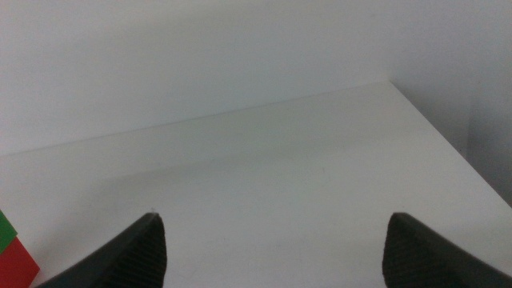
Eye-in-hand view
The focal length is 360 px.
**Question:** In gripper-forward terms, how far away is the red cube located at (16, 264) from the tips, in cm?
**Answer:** roughly 18.4 cm

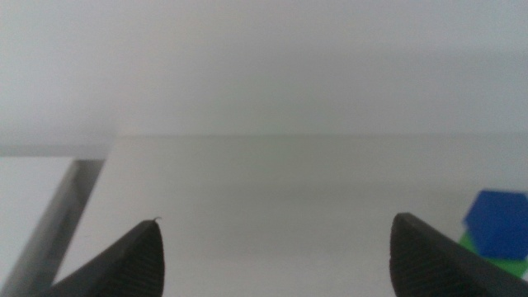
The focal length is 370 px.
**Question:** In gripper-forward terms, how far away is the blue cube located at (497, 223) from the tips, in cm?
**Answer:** roughly 21.1 cm

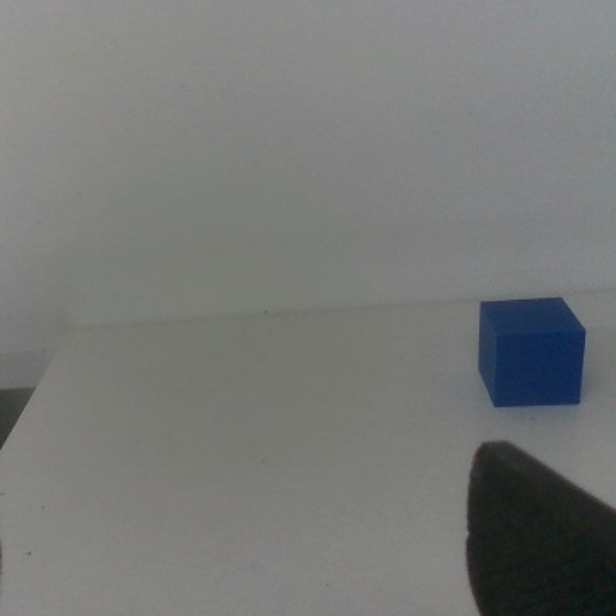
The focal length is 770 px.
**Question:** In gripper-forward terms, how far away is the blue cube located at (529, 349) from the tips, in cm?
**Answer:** roughly 32.1 cm

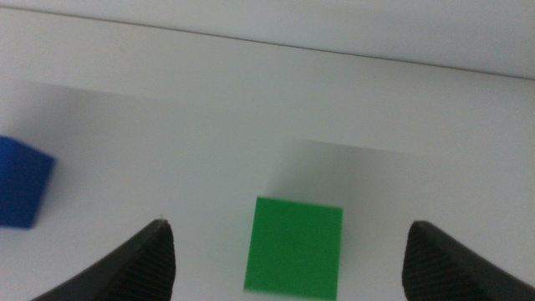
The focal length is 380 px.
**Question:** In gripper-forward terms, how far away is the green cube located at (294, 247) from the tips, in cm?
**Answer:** roughly 8.1 cm

